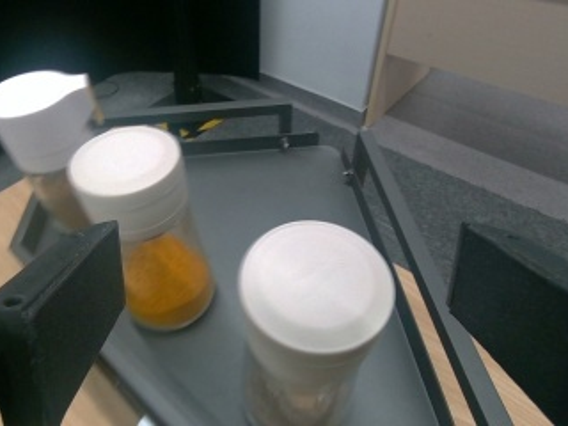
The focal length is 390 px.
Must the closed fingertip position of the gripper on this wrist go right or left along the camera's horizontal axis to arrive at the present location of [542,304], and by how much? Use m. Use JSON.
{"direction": "right", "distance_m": 0.049}

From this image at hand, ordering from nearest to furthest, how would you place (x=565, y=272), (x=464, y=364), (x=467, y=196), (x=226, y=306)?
(x=565, y=272) < (x=464, y=364) < (x=226, y=306) < (x=467, y=196)

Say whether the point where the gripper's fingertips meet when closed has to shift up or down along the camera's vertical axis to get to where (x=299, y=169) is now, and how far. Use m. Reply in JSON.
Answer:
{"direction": "up", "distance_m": 0.052}

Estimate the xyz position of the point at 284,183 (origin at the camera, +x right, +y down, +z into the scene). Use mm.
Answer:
(0, -30, 395)

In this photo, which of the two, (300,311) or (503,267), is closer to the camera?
(503,267)

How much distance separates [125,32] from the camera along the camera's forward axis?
6.080 ft

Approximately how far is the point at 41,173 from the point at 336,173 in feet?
0.89

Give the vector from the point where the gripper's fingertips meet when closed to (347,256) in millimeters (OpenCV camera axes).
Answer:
(27, 12, 54)

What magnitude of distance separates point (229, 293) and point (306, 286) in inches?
6.33

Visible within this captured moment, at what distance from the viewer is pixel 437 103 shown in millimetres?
2014

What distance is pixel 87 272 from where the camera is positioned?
0.08 m

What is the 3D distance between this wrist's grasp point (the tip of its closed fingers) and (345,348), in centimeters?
5.5

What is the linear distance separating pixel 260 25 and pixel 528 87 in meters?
1.20

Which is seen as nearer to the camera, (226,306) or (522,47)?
(226,306)

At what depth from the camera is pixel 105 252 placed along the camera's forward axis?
84 millimetres

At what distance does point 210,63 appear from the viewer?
200.6 centimetres

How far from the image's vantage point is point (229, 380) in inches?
10.22

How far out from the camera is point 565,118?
1920 mm

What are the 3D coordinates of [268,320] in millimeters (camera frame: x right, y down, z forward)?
(-6, 41, 148)

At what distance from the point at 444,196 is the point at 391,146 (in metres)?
0.34

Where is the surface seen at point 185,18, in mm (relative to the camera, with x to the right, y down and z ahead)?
(-419, -825, 1606)

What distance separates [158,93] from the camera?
1969 mm

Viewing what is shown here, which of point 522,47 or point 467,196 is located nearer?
point 522,47

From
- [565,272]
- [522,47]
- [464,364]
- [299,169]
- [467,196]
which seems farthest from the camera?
[467,196]

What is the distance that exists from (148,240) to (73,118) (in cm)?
11.6

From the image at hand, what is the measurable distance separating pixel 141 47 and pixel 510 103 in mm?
1898

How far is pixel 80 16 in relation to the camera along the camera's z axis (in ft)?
5.38
